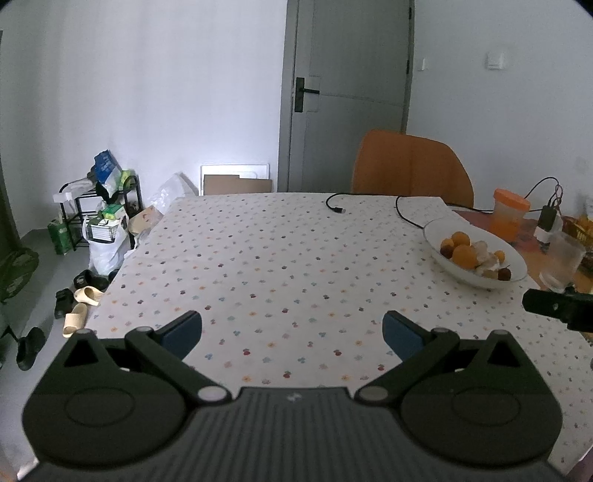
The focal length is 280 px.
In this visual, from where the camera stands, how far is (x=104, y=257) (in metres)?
1.451

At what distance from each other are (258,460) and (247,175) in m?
1.872

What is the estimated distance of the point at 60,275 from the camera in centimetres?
140.5

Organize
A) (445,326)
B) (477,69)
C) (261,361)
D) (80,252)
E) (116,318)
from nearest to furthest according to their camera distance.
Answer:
1. (261,361)
2. (116,318)
3. (445,326)
4. (477,69)
5. (80,252)

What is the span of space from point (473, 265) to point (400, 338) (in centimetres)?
36.6

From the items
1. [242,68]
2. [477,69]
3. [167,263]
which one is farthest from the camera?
[242,68]

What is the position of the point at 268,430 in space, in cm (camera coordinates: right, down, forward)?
(-0.5, 3.8, 4.8)

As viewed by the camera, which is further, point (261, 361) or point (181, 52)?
point (181, 52)

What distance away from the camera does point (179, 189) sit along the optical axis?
160.8 cm

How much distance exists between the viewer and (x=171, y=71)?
1411 millimetres

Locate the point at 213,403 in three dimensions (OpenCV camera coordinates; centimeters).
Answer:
(-1.9, 3.7, 5.6)

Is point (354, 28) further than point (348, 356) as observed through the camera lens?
Yes

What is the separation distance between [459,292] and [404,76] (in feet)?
6.078

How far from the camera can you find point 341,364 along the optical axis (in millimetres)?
251

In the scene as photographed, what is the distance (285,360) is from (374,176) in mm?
718

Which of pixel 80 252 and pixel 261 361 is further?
pixel 80 252

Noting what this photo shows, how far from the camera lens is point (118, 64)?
4.257 ft

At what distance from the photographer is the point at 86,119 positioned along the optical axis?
143.3cm

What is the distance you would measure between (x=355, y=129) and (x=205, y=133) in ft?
3.328

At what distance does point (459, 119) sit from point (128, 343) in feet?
5.377

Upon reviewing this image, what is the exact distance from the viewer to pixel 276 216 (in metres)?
0.550

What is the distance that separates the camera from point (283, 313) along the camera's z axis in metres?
0.313

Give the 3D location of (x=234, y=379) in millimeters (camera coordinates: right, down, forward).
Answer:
(-56, 120, 229)
